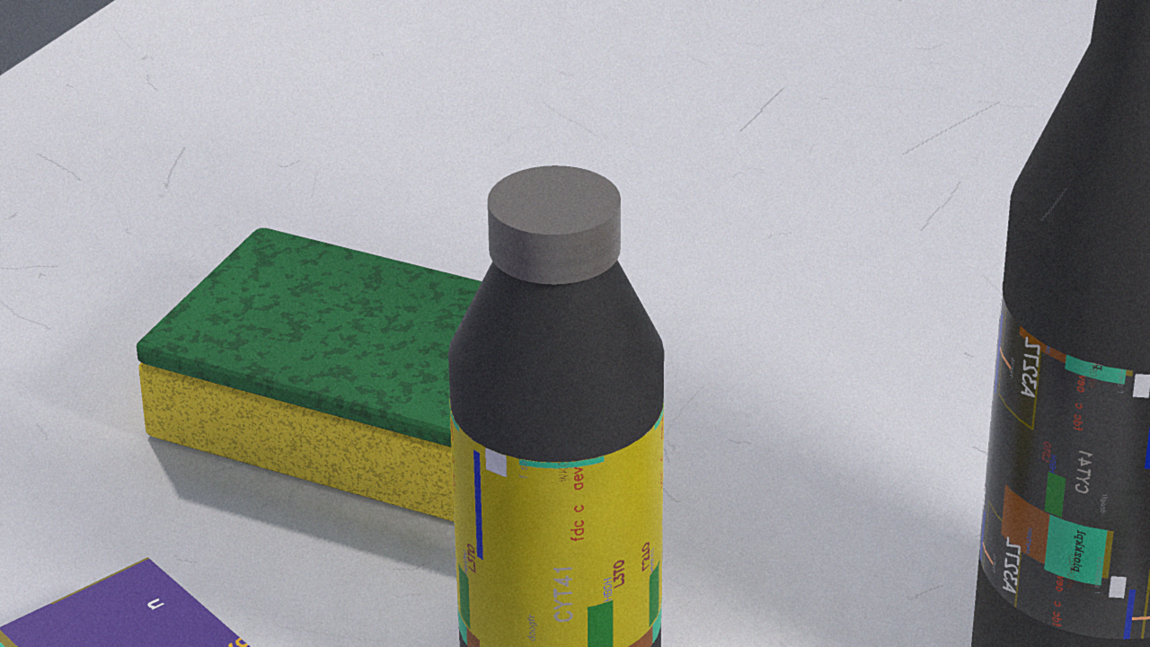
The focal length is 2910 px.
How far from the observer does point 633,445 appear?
670 mm

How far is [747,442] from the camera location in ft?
2.646

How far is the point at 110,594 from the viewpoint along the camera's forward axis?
0.721 meters

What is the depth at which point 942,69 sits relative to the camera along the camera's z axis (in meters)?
0.984

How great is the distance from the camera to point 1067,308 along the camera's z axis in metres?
0.631

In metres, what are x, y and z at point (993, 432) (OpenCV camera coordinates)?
(0.097, 0.025, 0.675)

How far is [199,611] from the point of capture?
0.715 meters

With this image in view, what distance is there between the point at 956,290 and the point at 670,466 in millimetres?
124

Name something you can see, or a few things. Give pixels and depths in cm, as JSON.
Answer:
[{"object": "bottle", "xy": [557, 428], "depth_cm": 65.8}]

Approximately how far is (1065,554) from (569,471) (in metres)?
0.115

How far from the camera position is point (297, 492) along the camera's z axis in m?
0.789

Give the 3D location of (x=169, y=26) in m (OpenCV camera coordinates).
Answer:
(-0.141, -0.103, 1.014)

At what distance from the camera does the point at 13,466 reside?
0.800 metres

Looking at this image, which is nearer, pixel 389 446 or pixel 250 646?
pixel 250 646

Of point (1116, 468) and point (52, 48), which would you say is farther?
point (52, 48)

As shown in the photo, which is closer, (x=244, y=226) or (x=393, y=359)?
(x=393, y=359)

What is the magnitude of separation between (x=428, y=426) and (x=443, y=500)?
23mm

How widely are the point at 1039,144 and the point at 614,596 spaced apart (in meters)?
0.148
